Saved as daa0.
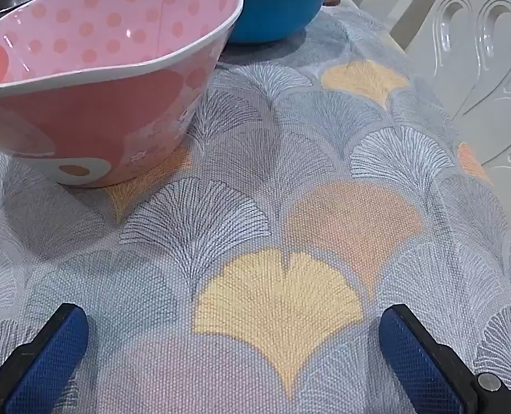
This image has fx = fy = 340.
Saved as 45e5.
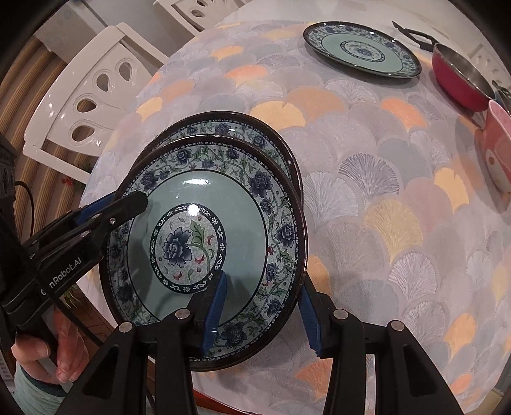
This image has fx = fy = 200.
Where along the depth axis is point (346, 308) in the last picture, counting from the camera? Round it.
Approx. 5 inches.

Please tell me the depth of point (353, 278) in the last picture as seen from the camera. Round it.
Approx. 5 inches.

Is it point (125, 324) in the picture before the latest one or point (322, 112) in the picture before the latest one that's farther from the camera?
Point (322, 112) in the picture before the latest one.

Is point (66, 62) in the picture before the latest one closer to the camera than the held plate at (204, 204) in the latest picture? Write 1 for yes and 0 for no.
0

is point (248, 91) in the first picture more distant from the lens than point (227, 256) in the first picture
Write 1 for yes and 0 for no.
1

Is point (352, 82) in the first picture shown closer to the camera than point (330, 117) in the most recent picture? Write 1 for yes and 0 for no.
0

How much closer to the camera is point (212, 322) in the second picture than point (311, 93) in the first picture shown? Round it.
4 inches.

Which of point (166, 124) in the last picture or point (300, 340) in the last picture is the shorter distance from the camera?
Point (300, 340) in the last picture.

